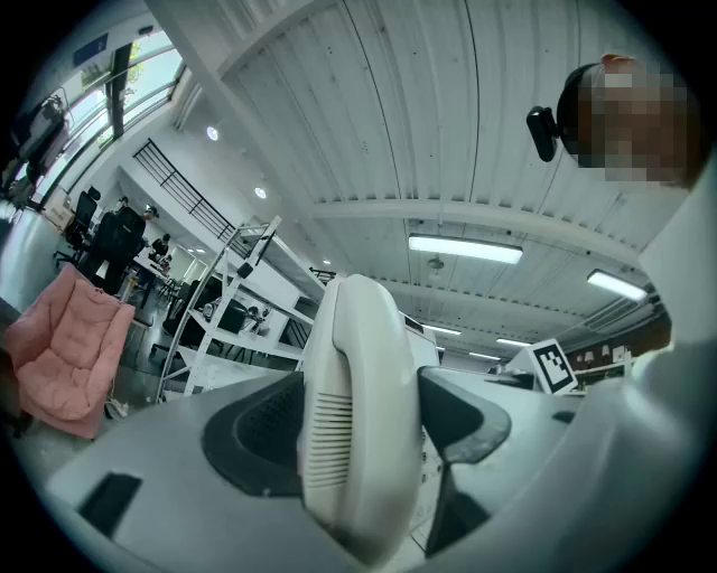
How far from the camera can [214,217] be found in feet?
16.686

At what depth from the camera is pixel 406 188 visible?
159.5cm

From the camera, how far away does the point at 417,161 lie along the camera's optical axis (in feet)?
4.237

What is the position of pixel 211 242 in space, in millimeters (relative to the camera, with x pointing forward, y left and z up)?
(5171, 5814, 1785)

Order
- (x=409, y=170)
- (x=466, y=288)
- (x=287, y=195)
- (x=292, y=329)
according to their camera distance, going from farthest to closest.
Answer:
(x=292, y=329) > (x=466, y=288) > (x=287, y=195) > (x=409, y=170)

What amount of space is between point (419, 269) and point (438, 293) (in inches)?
29.68

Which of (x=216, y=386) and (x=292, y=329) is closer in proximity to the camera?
(x=216, y=386)

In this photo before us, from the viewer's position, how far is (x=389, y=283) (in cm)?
354.8

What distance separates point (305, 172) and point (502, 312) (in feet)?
13.560

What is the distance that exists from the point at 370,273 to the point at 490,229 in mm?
2391

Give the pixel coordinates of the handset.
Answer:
(353, 426)

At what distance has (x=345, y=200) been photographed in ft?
6.608

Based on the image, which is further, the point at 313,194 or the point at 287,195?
the point at 313,194

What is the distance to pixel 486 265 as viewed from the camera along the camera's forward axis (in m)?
2.096

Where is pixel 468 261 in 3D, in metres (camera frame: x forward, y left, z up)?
(2.186, -1.560, 0.389)

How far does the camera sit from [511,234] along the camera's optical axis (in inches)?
58.58

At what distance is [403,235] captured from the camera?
2247 mm

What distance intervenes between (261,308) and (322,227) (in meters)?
3.657
